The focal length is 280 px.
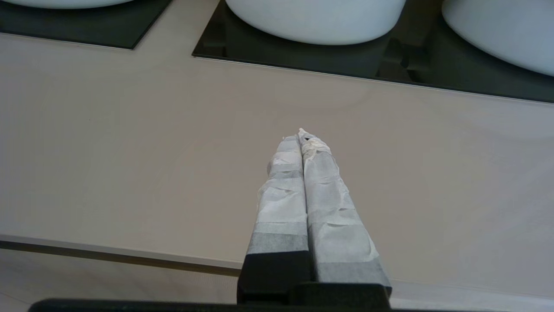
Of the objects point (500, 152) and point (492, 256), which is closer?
point (492, 256)

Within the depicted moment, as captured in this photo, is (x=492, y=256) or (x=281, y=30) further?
(x=281, y=30)

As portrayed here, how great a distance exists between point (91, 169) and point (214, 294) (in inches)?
6.65

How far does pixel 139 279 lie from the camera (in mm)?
215

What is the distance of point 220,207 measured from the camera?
25.0 centimetres

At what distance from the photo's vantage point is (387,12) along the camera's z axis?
1.274 ft

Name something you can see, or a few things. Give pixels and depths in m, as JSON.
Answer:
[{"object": "bare counter", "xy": [130, 151], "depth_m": 0.281}]

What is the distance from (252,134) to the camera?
0.303 meters

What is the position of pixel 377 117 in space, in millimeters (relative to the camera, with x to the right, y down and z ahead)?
(117, -47, 330)

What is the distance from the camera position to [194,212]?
24.6 centimetres

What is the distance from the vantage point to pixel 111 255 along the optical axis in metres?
0.221

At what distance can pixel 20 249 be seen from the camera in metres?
0.221

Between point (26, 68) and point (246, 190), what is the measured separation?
1.082 feet

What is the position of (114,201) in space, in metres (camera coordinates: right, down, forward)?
(-0.147, 0.040, 0.248)

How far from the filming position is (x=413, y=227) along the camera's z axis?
0.250m

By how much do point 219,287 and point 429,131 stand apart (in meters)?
0.278

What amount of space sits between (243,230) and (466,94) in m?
0.337

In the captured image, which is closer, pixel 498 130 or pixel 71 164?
pixel 71 164
